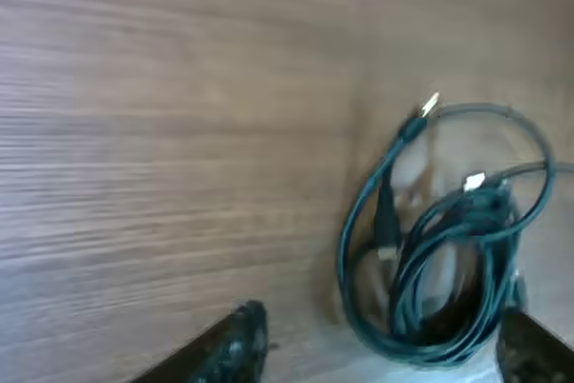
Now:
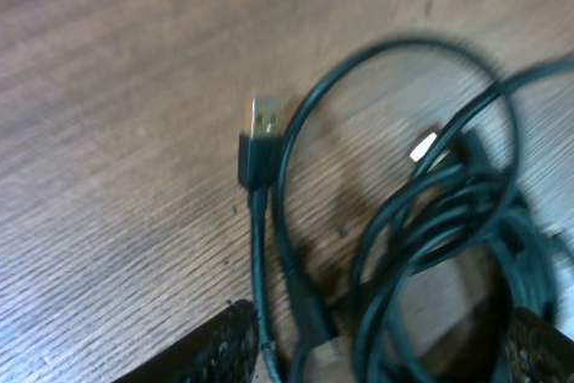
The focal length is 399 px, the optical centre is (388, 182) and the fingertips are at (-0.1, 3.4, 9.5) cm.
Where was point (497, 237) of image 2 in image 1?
[492, 255]
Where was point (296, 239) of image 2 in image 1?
[391, 184]
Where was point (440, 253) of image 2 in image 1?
[468, 234]
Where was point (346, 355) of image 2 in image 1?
[398, 262]
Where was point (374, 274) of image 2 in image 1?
[430, 230]
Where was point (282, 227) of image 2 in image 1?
[390, 171]
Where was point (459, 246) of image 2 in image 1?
[477, 235]
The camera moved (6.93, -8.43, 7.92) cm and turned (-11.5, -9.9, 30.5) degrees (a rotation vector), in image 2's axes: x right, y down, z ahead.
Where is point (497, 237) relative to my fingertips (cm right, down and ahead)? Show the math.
In image 1: (492, 255)
Lens distortion: small
Corrected for the turn = (492, 255) rotated by (11.5, 9.9, -30.5) degrees = (570, 94)
Shift in y = 94 − 237 = -143 px
Pixels from centre = 94 − 182 = -88 px
Depth = (focal length × move down − pixels from centre × move ahead) / shift = (399 × (-8.43) − (-88) × 7.92) / (-143) = (-3363.57 − (-696.96)) / (-143) = -2666.61 / (-143) = 18.6 cm
Right of the camera = (x − centre x) × depth / focal length = (497 − 388) × 18.6 / 399 = 5.1 cm
Down from the camera = (y − centre y) × depth / focal length = (237 − 182) × 18.6 / 399 = 2.6 cm
From the fingertips = (right, down, depth) − fingertips = (5.1, 2.6, 18.6) − (-0.1, 3.4, 9.5) = (5.2, -0.8, 9.1) cm
Would the fingertips close on that exact spot? no
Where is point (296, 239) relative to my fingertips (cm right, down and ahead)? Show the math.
In image 1: (391, 184)
Lens distortion: small
Corrected for the turn = (391, 184) rotated by (11.5, 9.9, -30.5) degrees = (438, 86)
Shift in y = 86 − 239 = -153 px
Pixels from centre = 86 − 182 = -96 px
Depth = (focal length × move down − pixels from centre × move ahead) / shift = (399 × (-8.43) − (-96) × 7.92) / (-153) = (-3363.57 − (-760.32)) / (-153) = -2603.25 / (-153) = 17.0 cm
Right of the camera = (x − centre x) × depth / focal length = (296 − 388) × 17.0 / 399 = -3.9 cm
Down from the camera = (y − centre y) × depth / focal length = (239 − 182) × 17.0 / 399 = 2.4 cm
From the fingertips = (right, down, depth) − fingertips = (-3.9, 2.4, 17.0) − (-0.1, 3.4, 9.5) = (-3.8, -1.0, 7.5) cm
Would the fingertips close on that exact spot? no
